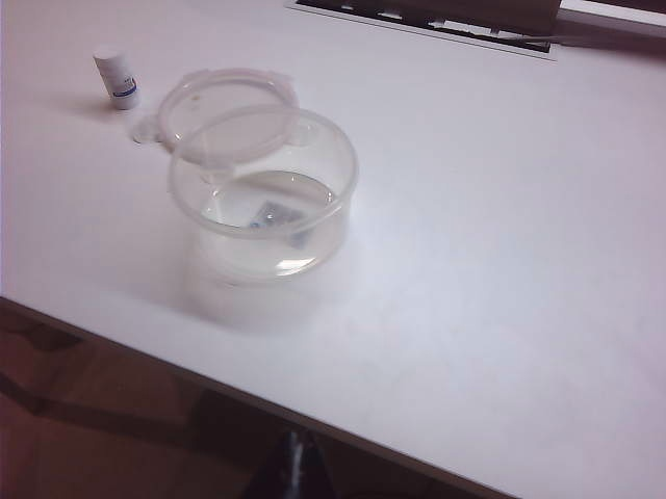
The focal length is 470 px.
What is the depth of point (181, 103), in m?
0.563
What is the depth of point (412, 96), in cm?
57.7
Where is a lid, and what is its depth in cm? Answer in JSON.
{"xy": [206, 94], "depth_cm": 57.6}
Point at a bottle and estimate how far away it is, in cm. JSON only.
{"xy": [119, 80], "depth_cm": 52.7}
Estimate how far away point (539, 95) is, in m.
0.580
